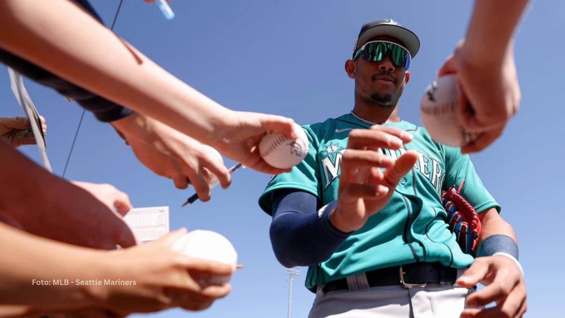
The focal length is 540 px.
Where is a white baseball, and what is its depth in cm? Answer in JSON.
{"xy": [444, 113], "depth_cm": 66.0}
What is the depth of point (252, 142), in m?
0.75
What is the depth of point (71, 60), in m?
0.57
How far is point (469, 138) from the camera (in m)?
0.66
